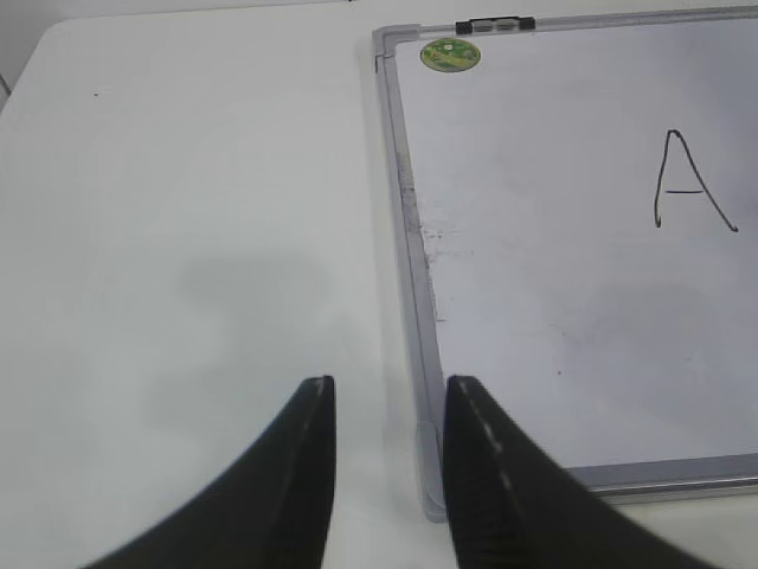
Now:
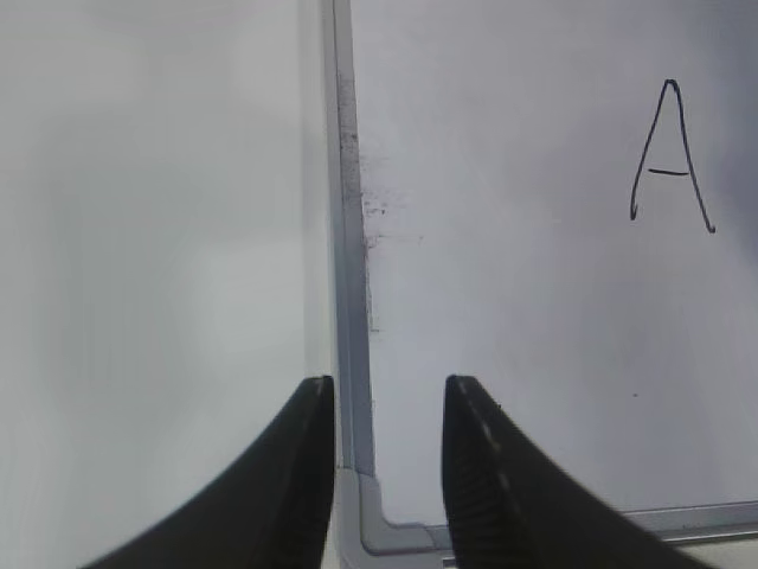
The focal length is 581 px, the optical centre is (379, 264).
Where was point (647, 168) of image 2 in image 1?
[664, 191]
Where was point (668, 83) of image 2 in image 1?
[671, 132]
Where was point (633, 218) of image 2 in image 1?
[658, 226]
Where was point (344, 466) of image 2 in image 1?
[420, 419]
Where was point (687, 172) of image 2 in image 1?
[702, 190]
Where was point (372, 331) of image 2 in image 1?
[438, 321]
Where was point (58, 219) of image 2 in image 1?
[190, 261]
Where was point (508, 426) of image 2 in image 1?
on the gripper
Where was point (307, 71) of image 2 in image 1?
[373, 154]
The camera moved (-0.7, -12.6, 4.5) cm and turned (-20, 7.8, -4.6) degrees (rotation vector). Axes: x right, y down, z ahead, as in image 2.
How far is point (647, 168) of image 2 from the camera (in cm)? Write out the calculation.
Match in image 1: (664, 191)
Lens distortion: small
Corrected for the turn = (664, 191) rotated by (20, -7.8, 4.6) degrees = (608, 0)
Shift in y = 0 - 168 = -168 px
Pixels from centre = 0 - 264 = -264 px
Depth = (focal length * move down - pixels from centre * move ahead) / shift = (581 * (-12.6) - (-264) * 4.5) / (-168) = (-7320.6 - (-1188)) / (-168) = -6132.6 / (-168) = 36.5 cm
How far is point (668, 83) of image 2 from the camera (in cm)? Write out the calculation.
Match in image 1: (671, 132)
Lens distortion: small
Corrected for the turn = (671, 132) rotated by (20, -7.8, 4.6) degrees = (630, -68)
Shift in y = -68 - 83 = -151 px
Pixels from centre = -68 - 264 = -332 px
Depth = (focal length * move down - pixels from centre * move ahead) / shift = (581 * (-12.6) - (-332) * 4.5) / (-151) = (-7320.6 - (-1494)) / (-151) = -5826.6 / (-151) = 38.6 cm
